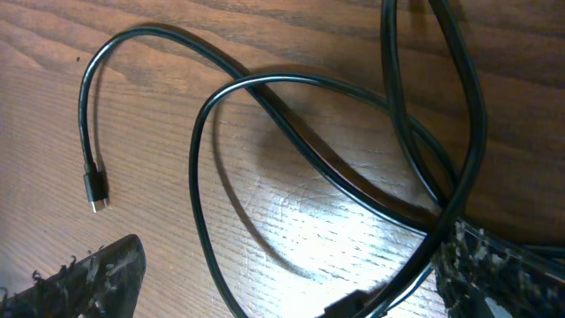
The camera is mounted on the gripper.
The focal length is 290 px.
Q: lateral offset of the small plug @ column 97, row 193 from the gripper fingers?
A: Left 4.6 inches.
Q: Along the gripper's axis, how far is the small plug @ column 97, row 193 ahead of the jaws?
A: About 3.3 inches.
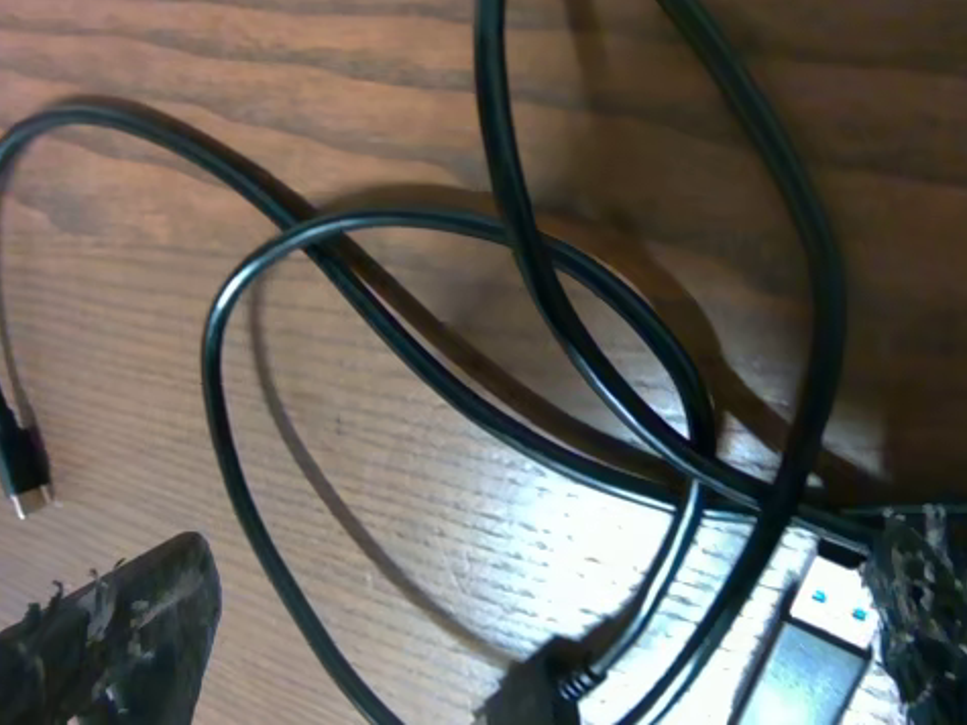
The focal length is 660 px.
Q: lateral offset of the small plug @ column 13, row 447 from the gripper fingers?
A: Left 5.9 inches.
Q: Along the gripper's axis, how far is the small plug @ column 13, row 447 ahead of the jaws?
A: About 3.5 inches.
